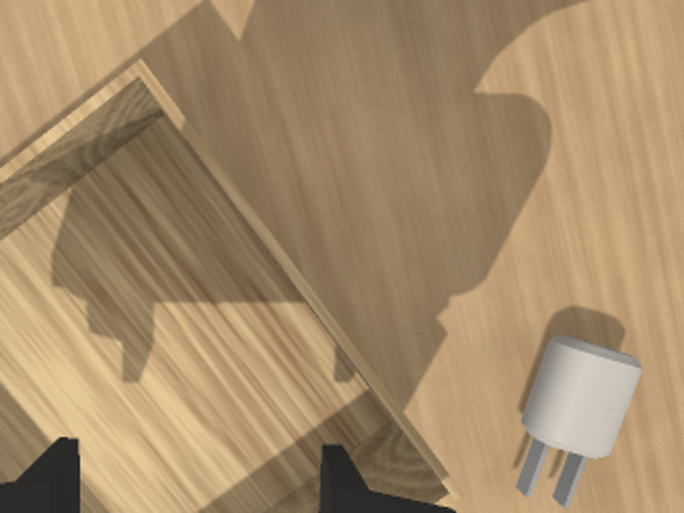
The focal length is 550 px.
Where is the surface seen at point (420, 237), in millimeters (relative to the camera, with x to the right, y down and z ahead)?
(23, -6, 181)

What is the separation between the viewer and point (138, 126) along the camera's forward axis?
15.0 cm

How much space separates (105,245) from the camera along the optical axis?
0.16 metres

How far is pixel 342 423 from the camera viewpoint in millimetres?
178

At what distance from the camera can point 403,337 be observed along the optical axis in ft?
0.60

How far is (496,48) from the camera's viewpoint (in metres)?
0.18

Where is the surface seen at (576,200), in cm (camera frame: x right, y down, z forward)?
(7.1, -1.7, 19.1)

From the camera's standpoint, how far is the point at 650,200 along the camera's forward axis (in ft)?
0.64

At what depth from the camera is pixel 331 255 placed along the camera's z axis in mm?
176

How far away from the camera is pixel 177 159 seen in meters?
0.16

